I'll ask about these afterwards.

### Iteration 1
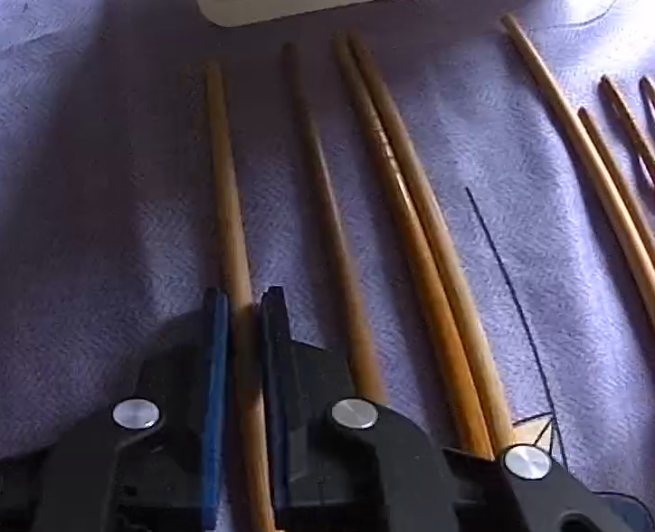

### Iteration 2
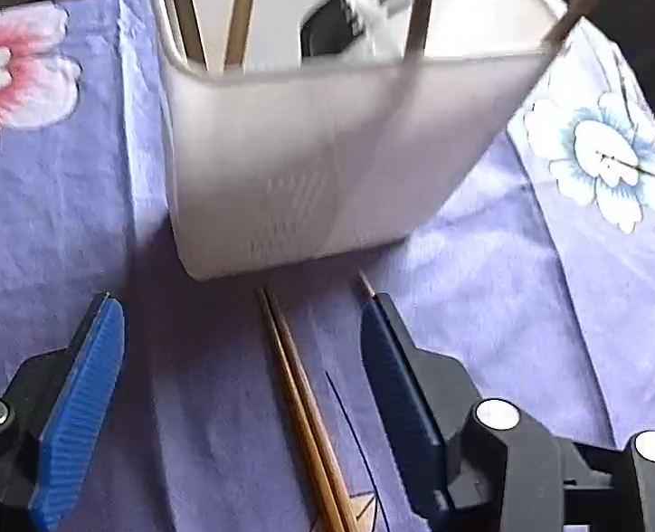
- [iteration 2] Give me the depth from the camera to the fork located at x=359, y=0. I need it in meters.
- 0.159 m
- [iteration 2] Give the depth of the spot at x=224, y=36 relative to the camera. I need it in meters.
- 0.188 m
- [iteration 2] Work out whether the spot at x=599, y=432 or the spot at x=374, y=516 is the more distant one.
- the spot at x=599, y=432
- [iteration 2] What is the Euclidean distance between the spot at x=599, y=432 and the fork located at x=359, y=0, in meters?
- 0.274 m
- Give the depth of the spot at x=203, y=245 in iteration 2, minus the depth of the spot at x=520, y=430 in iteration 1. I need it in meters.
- 0.098 m
